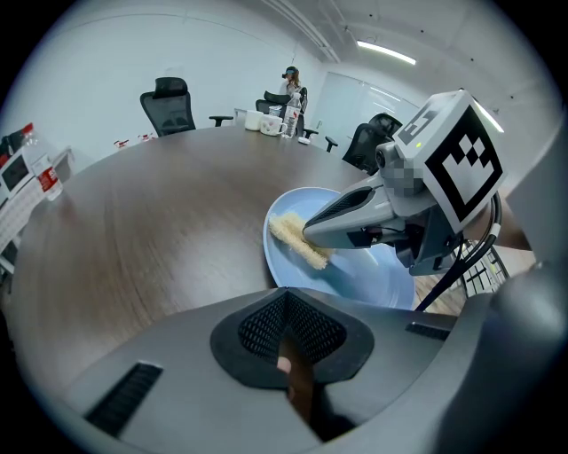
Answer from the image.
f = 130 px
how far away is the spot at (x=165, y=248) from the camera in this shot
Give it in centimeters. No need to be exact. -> About 13 centimeters
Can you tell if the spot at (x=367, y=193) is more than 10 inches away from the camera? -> Nope
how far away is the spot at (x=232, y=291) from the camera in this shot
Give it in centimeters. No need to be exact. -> About 13 centimeters
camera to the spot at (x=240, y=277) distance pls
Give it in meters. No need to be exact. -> About 0.14 meters
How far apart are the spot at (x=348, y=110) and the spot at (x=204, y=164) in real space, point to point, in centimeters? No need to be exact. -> About 492 centimeters
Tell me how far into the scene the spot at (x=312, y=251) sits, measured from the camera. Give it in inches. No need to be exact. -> About 6 inches
